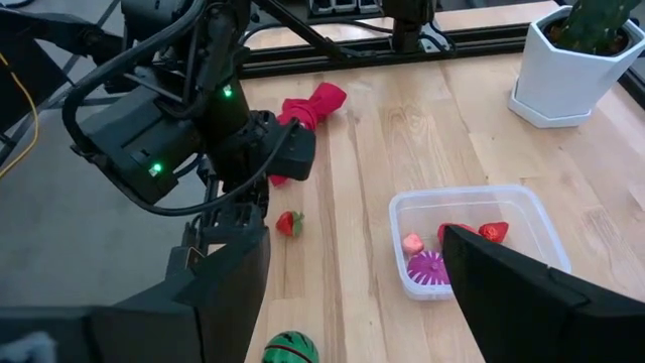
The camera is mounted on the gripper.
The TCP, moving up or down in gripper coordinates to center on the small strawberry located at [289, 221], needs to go 6 in down.
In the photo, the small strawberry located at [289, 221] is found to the left of the gripper.
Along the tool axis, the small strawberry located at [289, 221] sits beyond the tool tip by 12 in.
